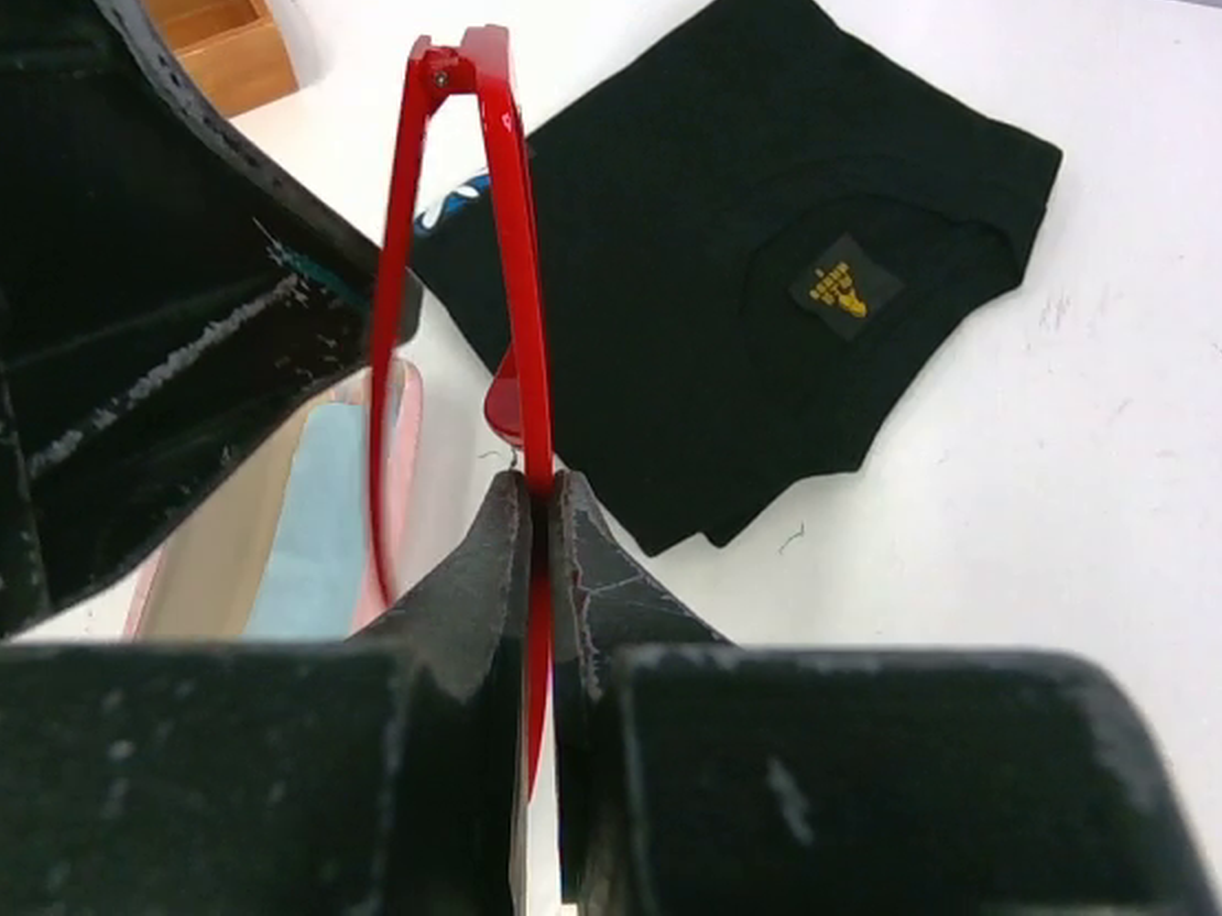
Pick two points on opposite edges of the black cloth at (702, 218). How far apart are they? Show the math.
True size: about 21.5 cm
Endpoints: (572, 104), (901, 393)
Size in pixels = sqrt((901 - 572)^2 + (393 - 104)^2) = 438 px
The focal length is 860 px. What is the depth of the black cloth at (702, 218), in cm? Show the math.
Depth = focal length * true size / size in pixels = 860 * 21.5 / 438 = 42.2 cm
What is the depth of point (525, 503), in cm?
12.5
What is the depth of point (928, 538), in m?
0.362
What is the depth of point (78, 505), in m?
0.104
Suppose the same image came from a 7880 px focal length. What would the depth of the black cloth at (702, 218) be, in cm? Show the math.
Depth = focal length * true size / size in pixels = 7880 * 21.5 / 438 = 386.8 cm
